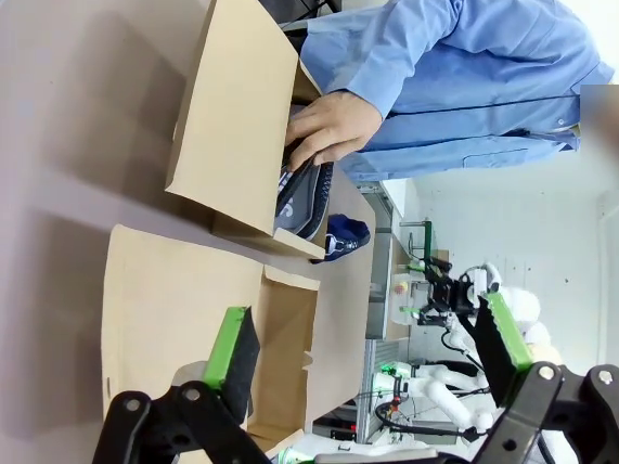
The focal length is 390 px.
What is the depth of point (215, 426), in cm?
8.0
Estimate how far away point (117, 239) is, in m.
0.242
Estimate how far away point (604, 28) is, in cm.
223.3
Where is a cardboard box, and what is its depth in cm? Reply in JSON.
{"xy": [246, 78], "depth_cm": 37.8}
